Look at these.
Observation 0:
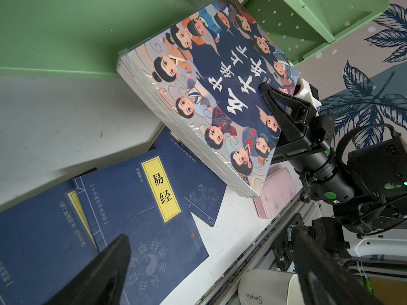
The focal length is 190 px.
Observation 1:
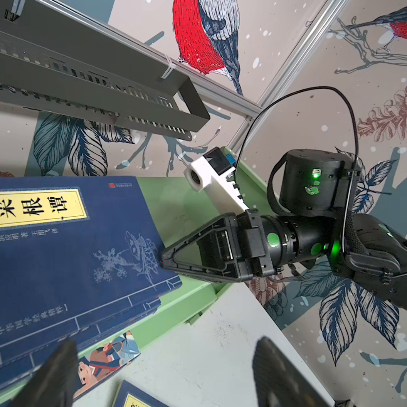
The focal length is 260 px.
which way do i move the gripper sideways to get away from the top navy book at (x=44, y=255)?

Right.

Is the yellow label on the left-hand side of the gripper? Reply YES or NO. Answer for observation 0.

YES.

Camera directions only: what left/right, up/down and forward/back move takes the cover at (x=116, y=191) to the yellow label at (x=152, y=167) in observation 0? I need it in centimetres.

Right 3.6 centimetres, up 2.4 centimetres, forward 4.3 centimetres.

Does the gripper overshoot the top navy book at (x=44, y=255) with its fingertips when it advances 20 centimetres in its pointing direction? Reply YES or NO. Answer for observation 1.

YES.

